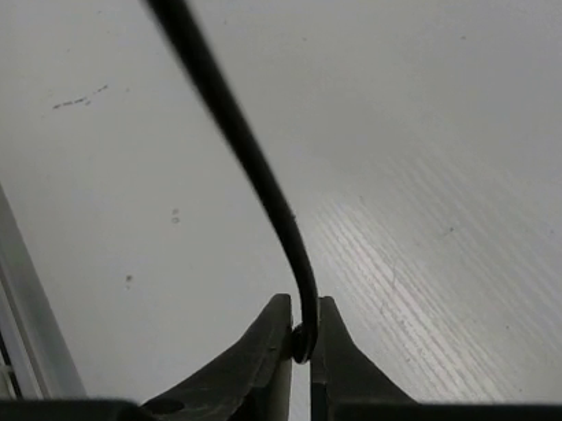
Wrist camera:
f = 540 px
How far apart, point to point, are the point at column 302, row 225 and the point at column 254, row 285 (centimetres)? About 3.7 cm
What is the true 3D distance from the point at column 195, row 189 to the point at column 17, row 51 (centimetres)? About 20.7 cm
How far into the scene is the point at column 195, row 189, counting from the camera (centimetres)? About 29.5 cm
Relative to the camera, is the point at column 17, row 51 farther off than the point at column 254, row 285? Yes
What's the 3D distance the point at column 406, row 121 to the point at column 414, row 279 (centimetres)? About 8.4 cm
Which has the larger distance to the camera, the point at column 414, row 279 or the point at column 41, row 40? The point at column 41, row 40
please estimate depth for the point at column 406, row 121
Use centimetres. About 26.9 cm
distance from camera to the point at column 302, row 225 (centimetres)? About 26.3 cm
